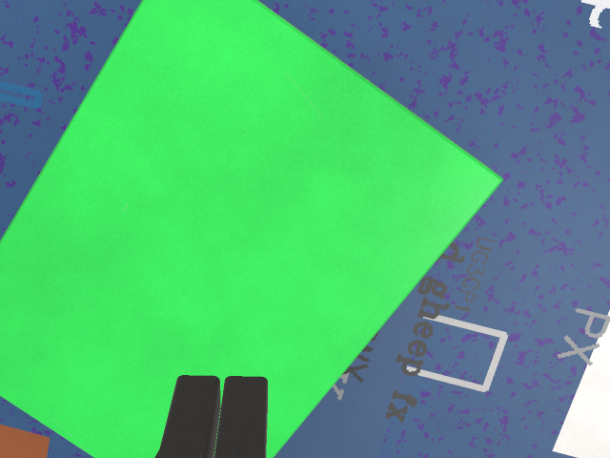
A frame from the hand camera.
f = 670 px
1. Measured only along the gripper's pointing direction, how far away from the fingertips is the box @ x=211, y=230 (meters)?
Approximately 0.073 meters
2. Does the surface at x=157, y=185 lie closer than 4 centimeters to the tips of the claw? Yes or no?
No
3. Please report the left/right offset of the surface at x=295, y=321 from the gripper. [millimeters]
Right 18 millimeters
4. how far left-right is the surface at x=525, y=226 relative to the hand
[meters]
Right 0.098 meters
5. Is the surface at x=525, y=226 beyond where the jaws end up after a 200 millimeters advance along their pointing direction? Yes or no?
No
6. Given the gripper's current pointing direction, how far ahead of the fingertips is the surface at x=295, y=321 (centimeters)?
Approximately 6.7 centimeters
